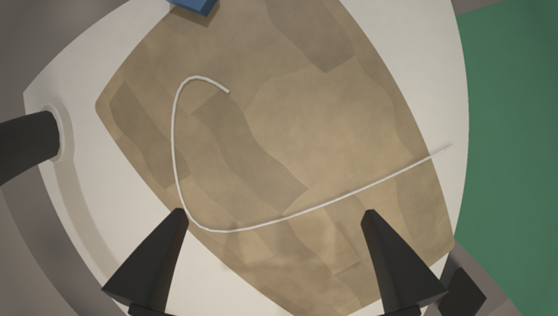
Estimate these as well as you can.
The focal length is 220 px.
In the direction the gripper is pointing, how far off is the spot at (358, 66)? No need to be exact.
12 cm
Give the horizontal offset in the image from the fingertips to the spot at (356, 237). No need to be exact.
10 cm right
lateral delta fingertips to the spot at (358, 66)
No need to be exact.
8 cm right
